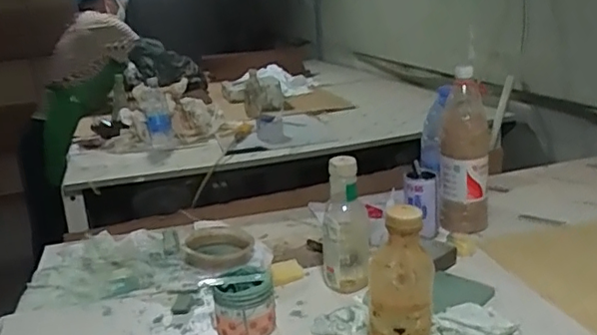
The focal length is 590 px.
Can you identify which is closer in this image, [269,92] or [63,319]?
[63,319]

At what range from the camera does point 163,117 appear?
5.746 ft

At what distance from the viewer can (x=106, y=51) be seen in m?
2.120

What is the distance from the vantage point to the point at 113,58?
7.124 ft

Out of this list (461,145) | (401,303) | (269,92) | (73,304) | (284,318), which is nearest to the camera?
(401,303)

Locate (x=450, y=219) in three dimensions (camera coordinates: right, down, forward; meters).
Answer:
(0.291, 0.100, 1.122)

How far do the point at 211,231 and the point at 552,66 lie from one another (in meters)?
1.216

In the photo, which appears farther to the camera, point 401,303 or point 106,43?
point 106,43

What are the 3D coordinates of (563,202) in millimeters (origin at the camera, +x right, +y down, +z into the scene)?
(540, 72, 1195)

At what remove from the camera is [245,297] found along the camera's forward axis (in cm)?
76.5

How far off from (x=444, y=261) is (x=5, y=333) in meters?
0.668

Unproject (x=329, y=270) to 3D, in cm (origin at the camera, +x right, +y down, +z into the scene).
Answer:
(4.7, 15.5, 88.2)

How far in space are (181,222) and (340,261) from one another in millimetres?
417

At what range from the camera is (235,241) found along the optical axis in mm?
1093

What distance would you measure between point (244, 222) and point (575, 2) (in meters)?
1.121

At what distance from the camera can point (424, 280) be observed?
65.1 cm

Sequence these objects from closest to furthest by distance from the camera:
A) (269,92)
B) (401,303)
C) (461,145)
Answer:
(401,303) → (461,145) → (269,92)

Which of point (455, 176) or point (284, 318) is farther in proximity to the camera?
point (455, 176)

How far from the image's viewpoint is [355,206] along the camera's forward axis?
0.889 meters

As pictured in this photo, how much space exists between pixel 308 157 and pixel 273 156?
0.362 feet

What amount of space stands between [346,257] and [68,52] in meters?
1.600

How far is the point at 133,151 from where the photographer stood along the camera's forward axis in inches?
68.88

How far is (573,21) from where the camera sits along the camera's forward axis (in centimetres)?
165.6
